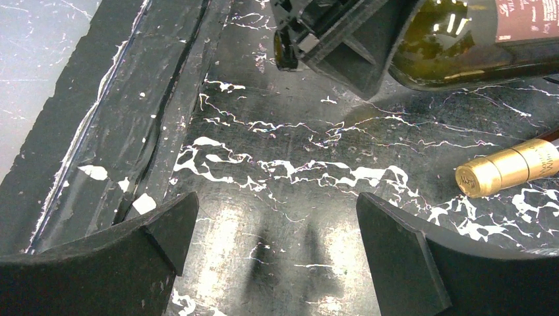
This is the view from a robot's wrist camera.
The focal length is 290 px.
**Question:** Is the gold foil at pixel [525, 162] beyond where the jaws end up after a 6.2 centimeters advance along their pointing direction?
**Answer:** no

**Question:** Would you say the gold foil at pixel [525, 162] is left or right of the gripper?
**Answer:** right

